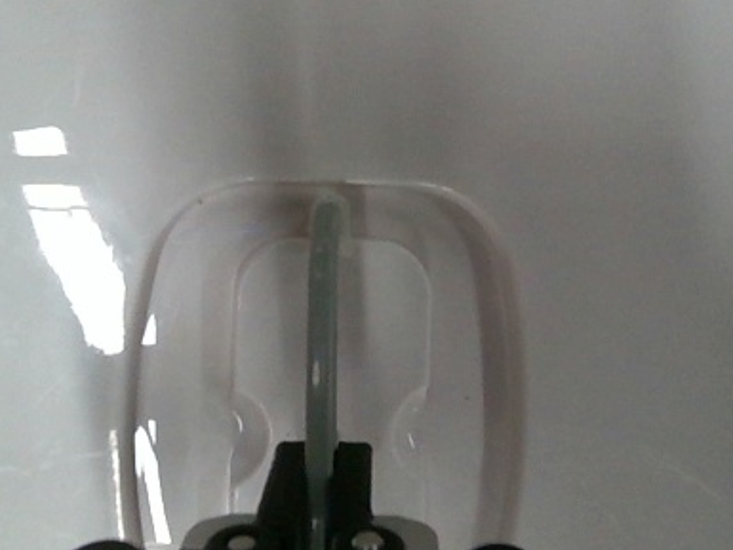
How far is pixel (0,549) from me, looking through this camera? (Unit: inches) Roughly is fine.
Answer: 7 inches.
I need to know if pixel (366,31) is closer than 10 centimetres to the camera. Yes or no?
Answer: No.
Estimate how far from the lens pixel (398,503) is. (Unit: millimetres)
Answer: 197 millimetres.
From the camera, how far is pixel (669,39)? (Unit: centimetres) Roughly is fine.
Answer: 19 centimetres.
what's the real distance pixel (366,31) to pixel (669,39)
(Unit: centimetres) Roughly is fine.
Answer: 8 centimetres.
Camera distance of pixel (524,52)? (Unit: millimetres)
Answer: 189 millimetres.
